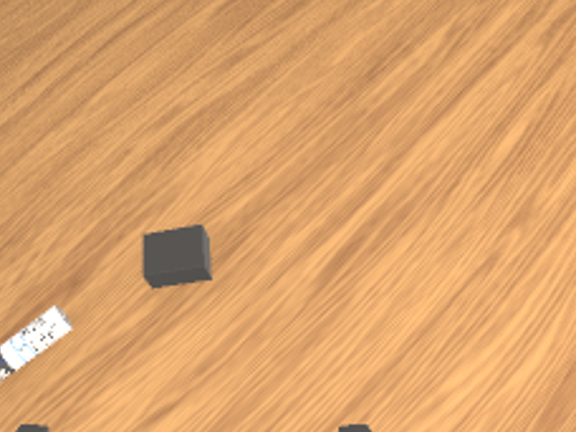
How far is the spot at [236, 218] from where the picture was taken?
Approximately 37.6 cm.
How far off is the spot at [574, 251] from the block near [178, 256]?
Approximately 24.2 cm.
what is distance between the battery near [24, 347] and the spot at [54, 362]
Approximately 2.2 cm.
